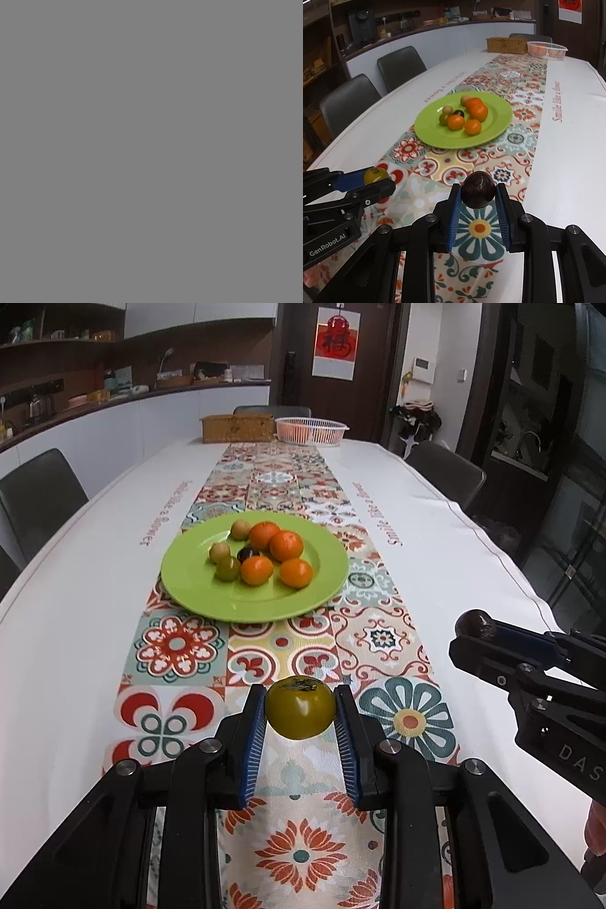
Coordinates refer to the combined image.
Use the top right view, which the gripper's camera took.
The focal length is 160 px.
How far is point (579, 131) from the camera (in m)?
0.307
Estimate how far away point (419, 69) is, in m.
1.111
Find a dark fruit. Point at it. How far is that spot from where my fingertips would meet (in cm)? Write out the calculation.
Where the fingertips would meet: at (480, 188), depth ≈ 12.9 cm
Dark fruit: at (478, 192), depth ≈ 10.9 cm
Ahead = object depth - fingertip depth = 10.9 - 12.9 = -2.0 cm
Right of the fingertips ≈ -0.1 cm
Down from the fingertips ≈ -0.3 cm
Straight-line distance = √(ahead² + right² + down²) = √((-2.0)² + (-0.1)² + (-0.3)²) = 2.0 cm
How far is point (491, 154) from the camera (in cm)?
28.2
